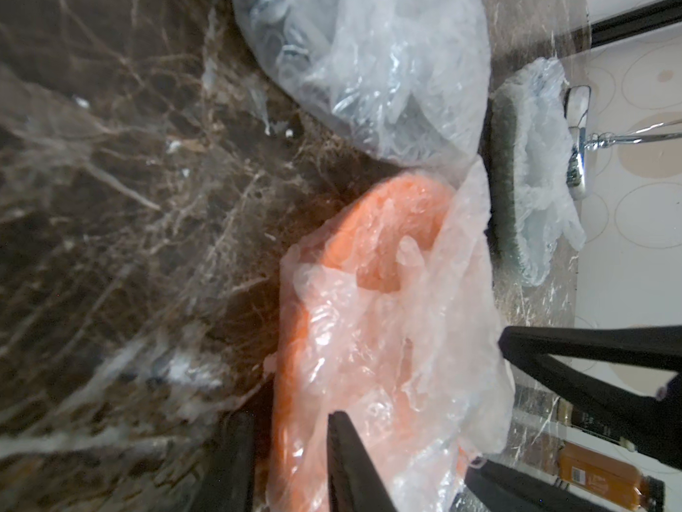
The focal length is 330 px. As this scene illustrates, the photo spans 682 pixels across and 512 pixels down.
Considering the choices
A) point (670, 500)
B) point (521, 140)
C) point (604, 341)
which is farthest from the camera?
point (670, 500)

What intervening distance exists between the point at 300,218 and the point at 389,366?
0.177 ft

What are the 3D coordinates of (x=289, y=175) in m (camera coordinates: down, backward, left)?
(-0.025, -0.105, 0.018)

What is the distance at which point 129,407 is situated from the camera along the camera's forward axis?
0.070m

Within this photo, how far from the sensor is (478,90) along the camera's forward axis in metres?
0.141

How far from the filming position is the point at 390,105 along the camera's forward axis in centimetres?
10.3

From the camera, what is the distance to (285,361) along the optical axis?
0.283 ft

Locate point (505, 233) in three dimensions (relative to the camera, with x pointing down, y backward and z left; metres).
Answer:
(-0.015, -0.247, -0.110)

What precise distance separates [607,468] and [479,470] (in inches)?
21.78

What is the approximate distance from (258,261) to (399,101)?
0.211 feet

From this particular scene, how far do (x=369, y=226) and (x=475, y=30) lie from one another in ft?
0.270

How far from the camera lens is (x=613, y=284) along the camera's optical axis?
2.186 ft

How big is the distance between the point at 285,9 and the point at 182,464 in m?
0.110

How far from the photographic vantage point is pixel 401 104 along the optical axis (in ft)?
0.355

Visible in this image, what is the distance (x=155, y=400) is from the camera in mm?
75

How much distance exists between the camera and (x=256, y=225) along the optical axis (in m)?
0.096

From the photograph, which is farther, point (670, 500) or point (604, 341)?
point (670, 500)

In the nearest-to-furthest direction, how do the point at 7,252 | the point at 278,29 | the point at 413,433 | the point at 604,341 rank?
the point at 7,252, the point at 278,29, the point at 413,433, the point at 604,341

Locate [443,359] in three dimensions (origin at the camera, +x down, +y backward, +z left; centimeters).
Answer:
(3.4, -12.4, -3.5)

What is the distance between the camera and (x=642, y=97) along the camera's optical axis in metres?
0.664

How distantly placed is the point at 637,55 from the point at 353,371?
855 mm

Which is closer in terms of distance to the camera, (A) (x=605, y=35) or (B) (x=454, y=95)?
(B) (x=454, y=95)

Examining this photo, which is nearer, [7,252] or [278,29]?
[7,252]
